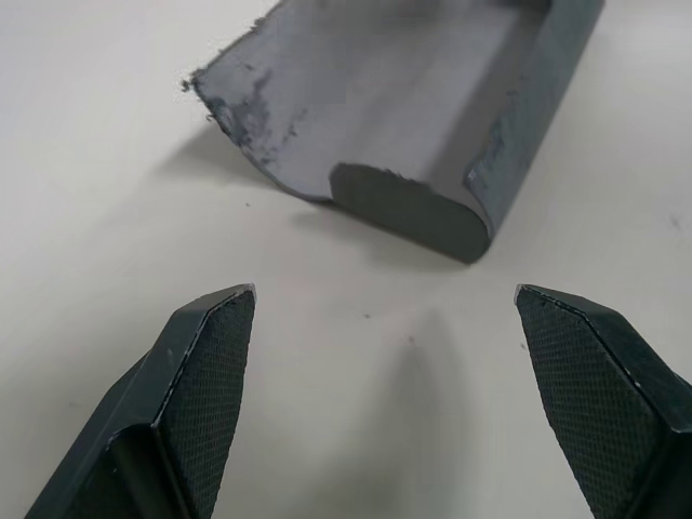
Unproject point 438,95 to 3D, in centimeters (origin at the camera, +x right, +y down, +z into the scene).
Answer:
(4.1, -7.4, 18.9)

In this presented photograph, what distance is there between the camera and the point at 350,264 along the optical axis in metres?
0.148

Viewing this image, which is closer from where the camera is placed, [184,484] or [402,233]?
[184,484]

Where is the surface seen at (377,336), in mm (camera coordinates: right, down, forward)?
(10, 23, 132)

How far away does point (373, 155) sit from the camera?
0.175 meters

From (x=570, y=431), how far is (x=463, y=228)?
6.6 centimetres

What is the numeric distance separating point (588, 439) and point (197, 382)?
0.067 m

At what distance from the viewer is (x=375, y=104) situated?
19.0cm

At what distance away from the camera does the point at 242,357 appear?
9.3 cm

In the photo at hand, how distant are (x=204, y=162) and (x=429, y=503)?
151 millimetres

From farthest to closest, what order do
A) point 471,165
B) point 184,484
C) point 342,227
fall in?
1. point 342,227
2. point 471,165
3. point 184,484

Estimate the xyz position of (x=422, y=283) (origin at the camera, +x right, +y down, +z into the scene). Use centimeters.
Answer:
(2.5, 0.7, 14.1)

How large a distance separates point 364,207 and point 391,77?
82 mm

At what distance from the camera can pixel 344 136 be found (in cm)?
18.1

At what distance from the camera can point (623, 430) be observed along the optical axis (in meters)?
0.064

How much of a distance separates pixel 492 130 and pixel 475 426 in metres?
0.083

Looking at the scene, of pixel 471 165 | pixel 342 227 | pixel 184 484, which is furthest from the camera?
pixel 342 227

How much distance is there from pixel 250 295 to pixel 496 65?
0.162 metres

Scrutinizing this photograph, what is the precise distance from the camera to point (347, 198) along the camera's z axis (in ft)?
0.500

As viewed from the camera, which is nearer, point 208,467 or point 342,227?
point 208,467

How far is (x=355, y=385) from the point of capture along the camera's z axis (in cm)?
12.4

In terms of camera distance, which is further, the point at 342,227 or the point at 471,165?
the point at 342,227

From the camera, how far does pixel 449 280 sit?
0.460 ft
